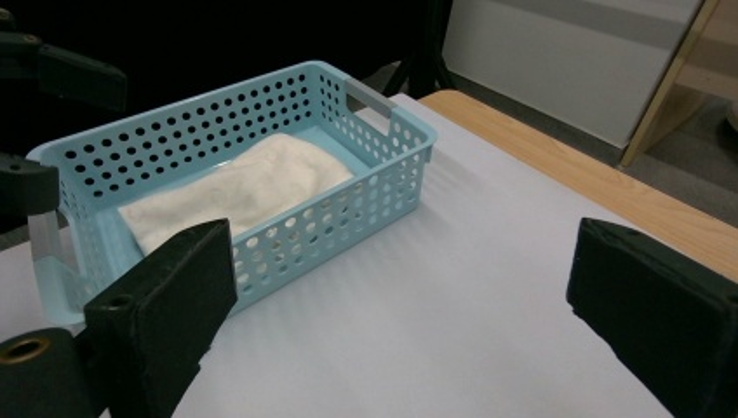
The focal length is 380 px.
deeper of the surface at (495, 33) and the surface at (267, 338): the surface at (495, 33)
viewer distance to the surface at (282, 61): 41.6 inches
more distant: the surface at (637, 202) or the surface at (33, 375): the surface at (637, 202)
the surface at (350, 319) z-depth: 11.5 inches
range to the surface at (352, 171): 16.3 inches
